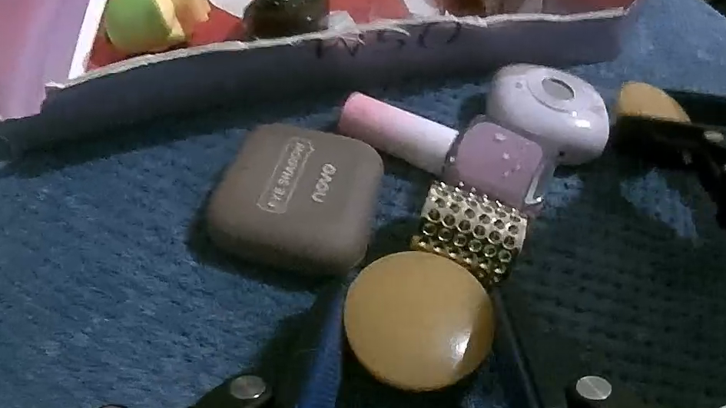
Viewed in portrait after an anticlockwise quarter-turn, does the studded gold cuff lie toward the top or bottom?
Top.
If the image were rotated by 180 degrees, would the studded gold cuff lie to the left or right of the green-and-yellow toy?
Left.
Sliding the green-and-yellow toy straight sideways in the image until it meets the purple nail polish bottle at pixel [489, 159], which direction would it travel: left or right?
Right.
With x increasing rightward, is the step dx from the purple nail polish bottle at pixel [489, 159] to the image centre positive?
No.
